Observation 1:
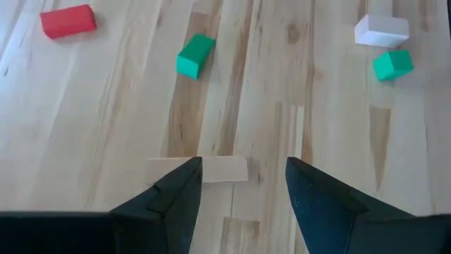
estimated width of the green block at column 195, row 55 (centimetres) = 3
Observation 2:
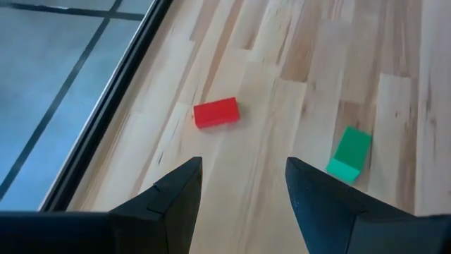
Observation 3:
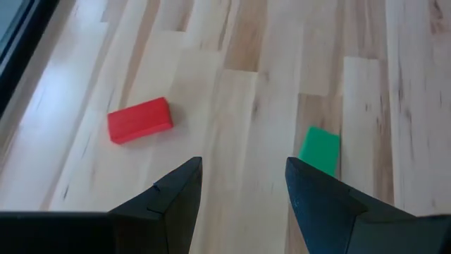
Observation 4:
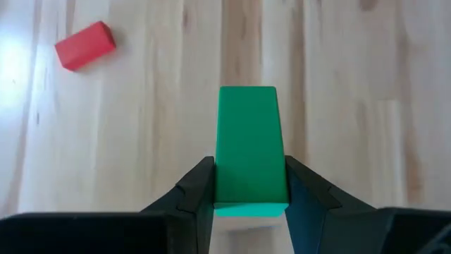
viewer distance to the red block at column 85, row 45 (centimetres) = 25
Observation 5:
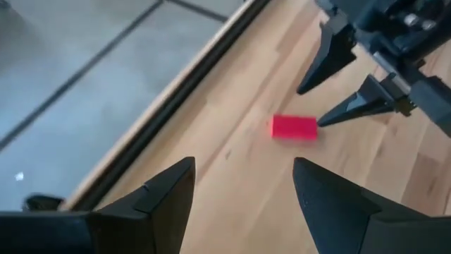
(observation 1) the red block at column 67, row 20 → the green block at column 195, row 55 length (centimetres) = 17
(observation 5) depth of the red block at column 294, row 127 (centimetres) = 32
